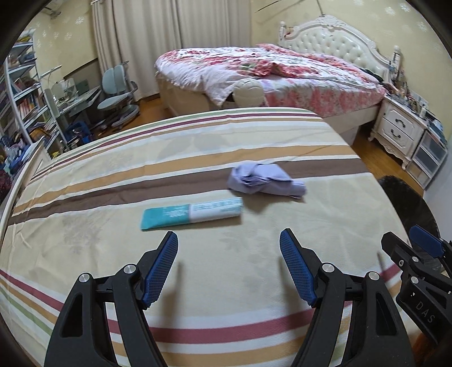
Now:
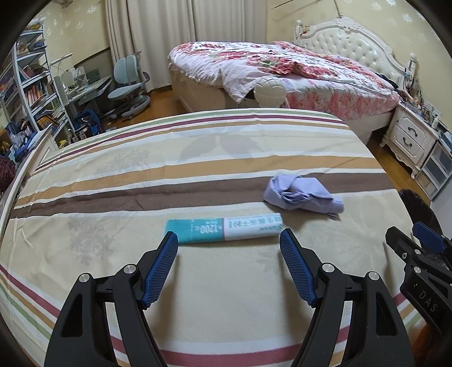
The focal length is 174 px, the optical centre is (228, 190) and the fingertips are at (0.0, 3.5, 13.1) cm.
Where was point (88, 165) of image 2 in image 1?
[80, 170]
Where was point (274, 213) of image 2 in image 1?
[236, 197]
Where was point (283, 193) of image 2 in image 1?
[243, 179]
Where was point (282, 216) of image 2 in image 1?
[244, 200]
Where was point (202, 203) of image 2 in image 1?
[175, 194]
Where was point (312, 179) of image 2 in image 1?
[273, 165]
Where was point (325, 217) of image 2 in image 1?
[288, 199]
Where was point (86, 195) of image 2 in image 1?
[77, 195]
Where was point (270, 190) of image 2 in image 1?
[232, 178]
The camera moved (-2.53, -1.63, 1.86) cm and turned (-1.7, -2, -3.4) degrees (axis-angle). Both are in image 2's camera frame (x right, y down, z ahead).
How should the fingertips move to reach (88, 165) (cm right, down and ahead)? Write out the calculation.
Match in image 1: (80, 170)
Lens distortion: too large to triangulate
Estimated depth: about 20.8 cm
Right of the camera: about -22.3 cm
Down from the camera: about -3.9 cm
From the fingertips = (right, down, depth) - fingertips = (-22.3, -3.9, 20.8) - (0.0, 3.5, 13.1) = (-22.3, -7.4, 7.7) cm
Is that point where the fingertips would close? no
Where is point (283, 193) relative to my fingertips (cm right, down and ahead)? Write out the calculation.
Match in image 1: (243, 179)
Lens distortion: small
Without the rotation = (243, 179) rotated by (1.7, 2, 3.4) degrees = (250, 175)
Disparity in x = 250 - 283 = -33 px
Pixels from centre = 250 - 228 = 22 px
Depth = (focal length * move right - pixels from centre * move ahead) / disparity = (174 * (-2.53) - 22 * 1.86) / (-33) = (-440.22 - 40.92) / (-33) = -481.14 / (-33) = 14.6 cm
Right of the camera: about 4.8 cm
Down from the camera: about 0.3 cm
From the fingertips = (right, down, depth) - fingertips = (4.8, 0.3, 14.6) - (0.0, 3.5, 13.1) = (4.8, -3.2, 1.5) cm
Is that point where the fingertips would close? no
